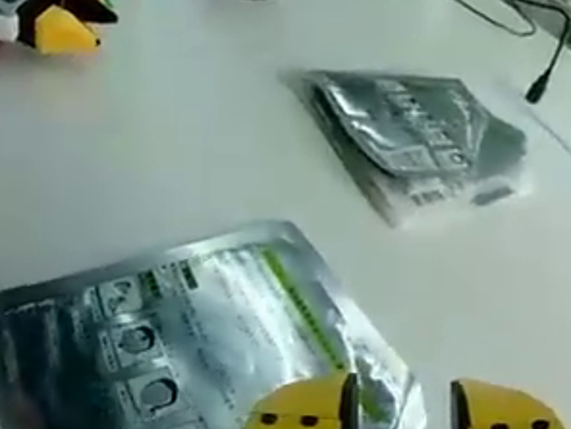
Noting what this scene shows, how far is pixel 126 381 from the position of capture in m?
0.131

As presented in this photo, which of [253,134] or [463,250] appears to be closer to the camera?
[463,250]

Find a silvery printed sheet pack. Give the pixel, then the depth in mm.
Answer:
(176,352), 144 mm

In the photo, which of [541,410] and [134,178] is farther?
[134,178]

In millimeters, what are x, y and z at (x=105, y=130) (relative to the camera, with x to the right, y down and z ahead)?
(-108, -44, 218)

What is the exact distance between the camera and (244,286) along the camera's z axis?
170mm

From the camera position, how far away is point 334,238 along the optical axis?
7.88 inches

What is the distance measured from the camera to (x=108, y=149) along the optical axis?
20.9 cm

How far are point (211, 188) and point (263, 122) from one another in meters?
0.068

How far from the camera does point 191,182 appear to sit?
8.13 inches

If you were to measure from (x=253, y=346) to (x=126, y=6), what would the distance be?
32.9cm

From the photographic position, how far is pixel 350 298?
174mm

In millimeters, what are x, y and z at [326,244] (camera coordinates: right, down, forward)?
(20, 14, 197)

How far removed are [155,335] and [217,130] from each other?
0.131 m

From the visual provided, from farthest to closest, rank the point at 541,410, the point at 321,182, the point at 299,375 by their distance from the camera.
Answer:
the point at 321,182 → the point at 299,375 → the point at 541,410

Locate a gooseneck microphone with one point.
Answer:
(552,53)

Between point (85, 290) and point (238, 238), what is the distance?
0.243 ft

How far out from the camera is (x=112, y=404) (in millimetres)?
123

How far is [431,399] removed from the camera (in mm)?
149
